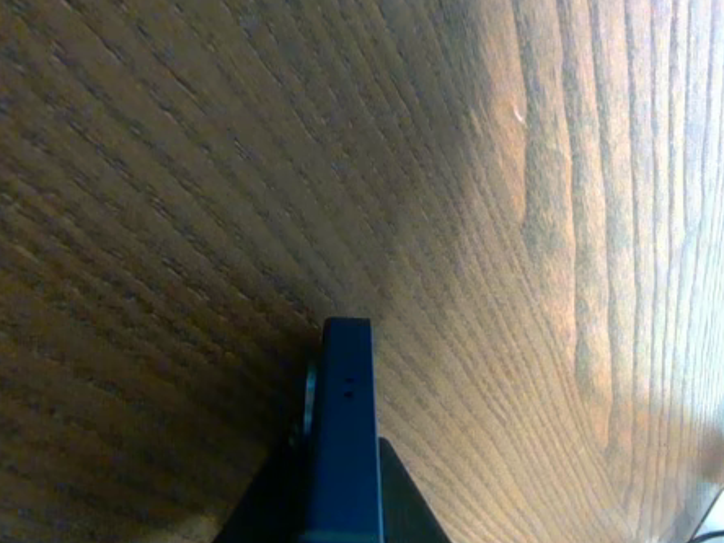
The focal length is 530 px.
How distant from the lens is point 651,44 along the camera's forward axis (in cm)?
13.1

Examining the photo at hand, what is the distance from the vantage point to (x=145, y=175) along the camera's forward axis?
62 millimetres

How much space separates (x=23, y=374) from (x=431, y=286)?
0.07 m

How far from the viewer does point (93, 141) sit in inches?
2.23

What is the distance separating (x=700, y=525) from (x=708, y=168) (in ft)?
1.89

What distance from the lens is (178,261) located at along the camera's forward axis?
0.224 ft

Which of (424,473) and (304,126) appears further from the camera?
(424,473)

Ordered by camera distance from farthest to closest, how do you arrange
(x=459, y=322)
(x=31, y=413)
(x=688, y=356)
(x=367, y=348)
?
(x=688, y=356), (x=459, y=322), (x=367, y=348), (x=31, y=413)

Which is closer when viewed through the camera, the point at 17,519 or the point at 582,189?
the point at 17,519

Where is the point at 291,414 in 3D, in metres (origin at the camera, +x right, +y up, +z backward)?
(-0.013, -0.025, -0.093)

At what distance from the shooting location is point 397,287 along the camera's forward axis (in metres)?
0.10

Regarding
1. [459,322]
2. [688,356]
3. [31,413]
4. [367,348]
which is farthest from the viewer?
[688,356]

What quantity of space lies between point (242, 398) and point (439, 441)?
66 mm

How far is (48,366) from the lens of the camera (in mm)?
62

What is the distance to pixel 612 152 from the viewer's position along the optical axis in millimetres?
138

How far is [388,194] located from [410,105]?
15mm

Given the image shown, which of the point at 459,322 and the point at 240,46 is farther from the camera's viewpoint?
the point at 459,322

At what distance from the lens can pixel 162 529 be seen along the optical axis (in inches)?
3.25

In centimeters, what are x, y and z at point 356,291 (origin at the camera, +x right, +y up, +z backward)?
(-0.1, -0.3, -9.3)

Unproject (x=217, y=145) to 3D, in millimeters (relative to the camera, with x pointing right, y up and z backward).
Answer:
(-18, 16, -66)

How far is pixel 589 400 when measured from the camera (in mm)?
198

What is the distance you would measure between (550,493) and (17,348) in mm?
203

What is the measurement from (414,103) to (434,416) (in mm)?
74
